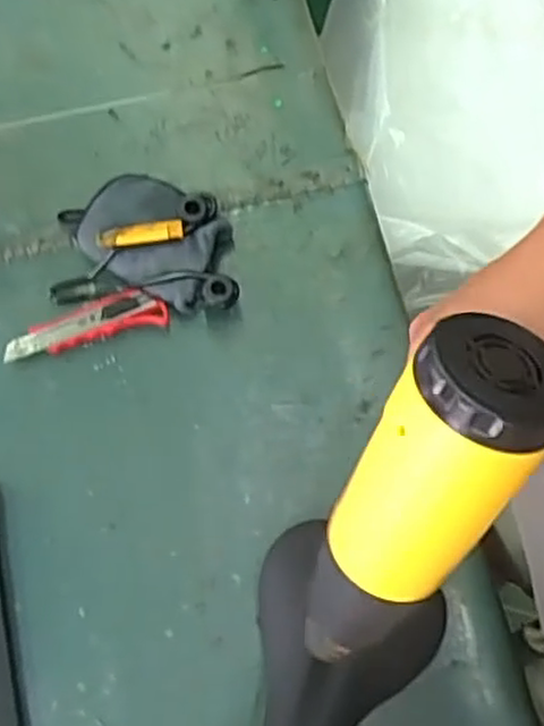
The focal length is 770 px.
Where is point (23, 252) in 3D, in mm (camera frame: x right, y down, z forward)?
(-260, -116, 811)

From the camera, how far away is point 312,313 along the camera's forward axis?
793mm

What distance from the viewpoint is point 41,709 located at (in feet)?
2.258

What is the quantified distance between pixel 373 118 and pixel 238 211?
0.223 meters

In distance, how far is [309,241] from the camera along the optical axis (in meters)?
0.806

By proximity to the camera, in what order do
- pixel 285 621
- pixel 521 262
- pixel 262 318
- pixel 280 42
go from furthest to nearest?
pixel 280 42 → pixel 262 318 → pixel 285 621 → pixel 521 262

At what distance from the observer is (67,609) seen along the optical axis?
2.348ft

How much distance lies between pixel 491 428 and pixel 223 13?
743 millimetres

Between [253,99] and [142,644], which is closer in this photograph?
[142,644]

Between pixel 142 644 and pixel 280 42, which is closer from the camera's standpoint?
pixel 142 644

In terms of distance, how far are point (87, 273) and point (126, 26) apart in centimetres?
30.7

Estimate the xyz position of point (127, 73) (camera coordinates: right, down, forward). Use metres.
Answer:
(-0.163, -0.327, 0.867)

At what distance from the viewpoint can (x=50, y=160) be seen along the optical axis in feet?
2.796

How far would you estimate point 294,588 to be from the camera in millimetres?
654

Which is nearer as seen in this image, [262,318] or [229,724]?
[229,724]

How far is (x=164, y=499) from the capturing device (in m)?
0.737

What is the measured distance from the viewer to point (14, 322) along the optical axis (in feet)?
2.598

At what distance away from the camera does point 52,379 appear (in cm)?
76.5

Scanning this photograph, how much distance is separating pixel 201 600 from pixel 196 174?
0.433 m

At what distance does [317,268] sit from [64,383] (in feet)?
0.920

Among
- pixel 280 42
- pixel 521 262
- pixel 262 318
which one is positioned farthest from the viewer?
pixel 280 42

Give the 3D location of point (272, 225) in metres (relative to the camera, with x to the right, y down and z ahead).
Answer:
(0.001, -0.145, 0.811)

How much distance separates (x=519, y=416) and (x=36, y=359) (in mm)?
559
